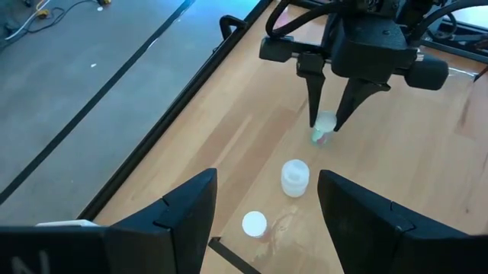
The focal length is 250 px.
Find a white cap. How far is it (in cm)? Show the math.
Position in the image: (255, 224)
Edges: (252, 236), (256, 212)
Size in the image = √((256 - 252)² + (236 - 212)²) = 24 px
Real size ≈ 2.5 cm
Distance from the camera = focal length · real size / size in the image = 250 · 2.5 / 24 = 26.0 cm
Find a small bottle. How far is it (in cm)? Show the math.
Position in the image: (295, 171)
Edges: (281, 178), (309, 178)
Size in the image = 309 - 281 = 28 px
Real size ≈ 3.1 cm
Distance from the camera = focal length · real size / size in the image = 250 · 3.1 / 28 = 27.7 cm
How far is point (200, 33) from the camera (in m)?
1.961
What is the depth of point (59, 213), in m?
1.439
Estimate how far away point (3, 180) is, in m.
1.600
